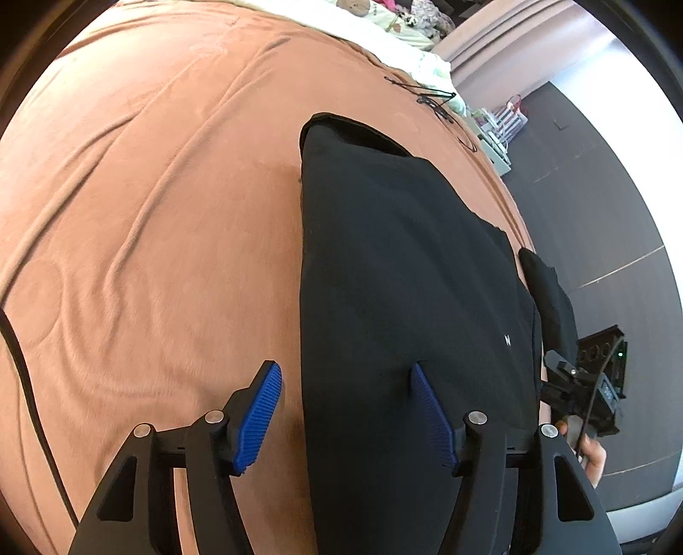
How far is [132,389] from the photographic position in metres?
0.081

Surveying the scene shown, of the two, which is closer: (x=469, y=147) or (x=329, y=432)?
(x=329, y=432)

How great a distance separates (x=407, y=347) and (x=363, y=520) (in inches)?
3.52

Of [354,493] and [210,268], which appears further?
[210,268]

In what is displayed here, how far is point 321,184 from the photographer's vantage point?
0.150 metres

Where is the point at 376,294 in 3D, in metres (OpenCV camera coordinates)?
(0.016, -0.001, 0.129)

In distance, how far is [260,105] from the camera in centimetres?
19.6

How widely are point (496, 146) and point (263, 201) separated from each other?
5.630 feet

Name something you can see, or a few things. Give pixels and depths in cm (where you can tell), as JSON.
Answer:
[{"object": "black garment", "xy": [406, 273], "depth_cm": 14.2}, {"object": "brown bedspread", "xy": [149, 213], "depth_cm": 11.2}, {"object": "small white logo", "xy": [507, 340]}]

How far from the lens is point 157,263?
0.108 metres

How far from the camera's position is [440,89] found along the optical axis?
2.292 feet

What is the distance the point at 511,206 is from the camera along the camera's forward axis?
60.5cm

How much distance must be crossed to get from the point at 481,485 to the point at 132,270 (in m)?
0.159

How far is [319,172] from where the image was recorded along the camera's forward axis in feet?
0.504

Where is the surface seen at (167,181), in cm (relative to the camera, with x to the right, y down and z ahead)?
(-10.7, -7.1, 12.2)

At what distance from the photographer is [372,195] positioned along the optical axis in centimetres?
15.4

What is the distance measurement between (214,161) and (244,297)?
101mm

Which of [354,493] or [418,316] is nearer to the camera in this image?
[354,493]
